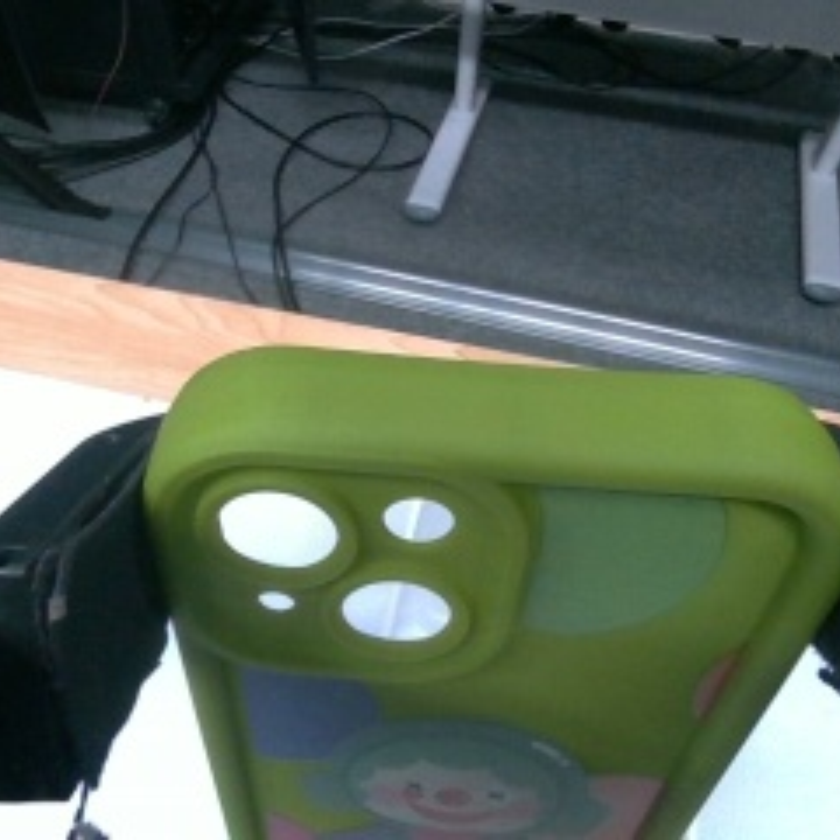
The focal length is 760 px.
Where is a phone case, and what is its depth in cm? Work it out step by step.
Location: (509, 561)
Endpoints: (169, 593), (838, 593)
Span in pixels = 838 − 169 = 669 px
Actual span ≈ 7.0 cm
Depth = focal length × actual span ÷ span in pixels = 760 × 7.0 ÷ 669 = 8.0 cm
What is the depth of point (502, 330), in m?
1.325
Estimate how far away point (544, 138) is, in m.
1.644
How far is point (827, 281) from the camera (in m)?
1.351
